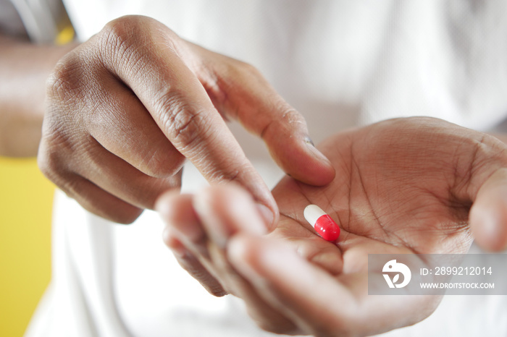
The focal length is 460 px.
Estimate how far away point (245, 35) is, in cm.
22.6
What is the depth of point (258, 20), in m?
0.221
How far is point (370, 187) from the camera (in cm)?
17.7
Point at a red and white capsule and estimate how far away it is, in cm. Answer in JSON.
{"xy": [321, 223], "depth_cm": 16.5}
